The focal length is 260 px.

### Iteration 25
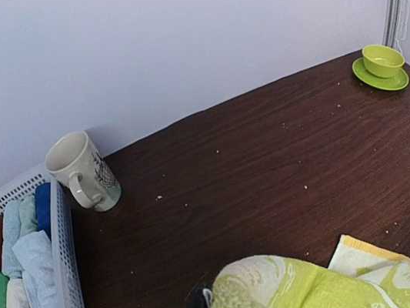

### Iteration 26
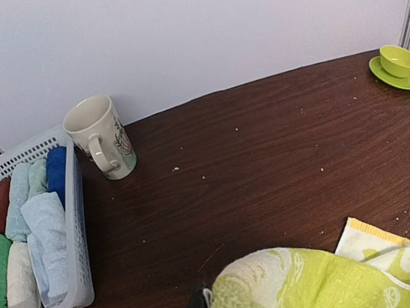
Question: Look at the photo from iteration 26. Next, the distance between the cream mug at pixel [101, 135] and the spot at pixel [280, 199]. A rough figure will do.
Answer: 293 millimetres.

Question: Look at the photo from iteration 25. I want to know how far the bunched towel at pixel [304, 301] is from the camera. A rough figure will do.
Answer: 244 millimetres.

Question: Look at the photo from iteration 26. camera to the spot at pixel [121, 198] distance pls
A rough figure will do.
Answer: 436 millimetres.

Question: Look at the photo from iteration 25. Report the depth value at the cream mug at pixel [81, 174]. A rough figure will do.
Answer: 377 millimetres.

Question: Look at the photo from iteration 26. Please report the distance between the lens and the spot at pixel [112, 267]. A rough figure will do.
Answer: 353 millimetres.

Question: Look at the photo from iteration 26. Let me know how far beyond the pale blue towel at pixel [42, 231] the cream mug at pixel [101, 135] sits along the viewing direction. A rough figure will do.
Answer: 67 millimetres.

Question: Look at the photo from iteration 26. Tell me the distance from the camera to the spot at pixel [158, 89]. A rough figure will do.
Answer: 538 millimetres.

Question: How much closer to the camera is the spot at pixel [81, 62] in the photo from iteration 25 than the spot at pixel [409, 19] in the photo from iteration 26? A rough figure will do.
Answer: 128 millimetres.

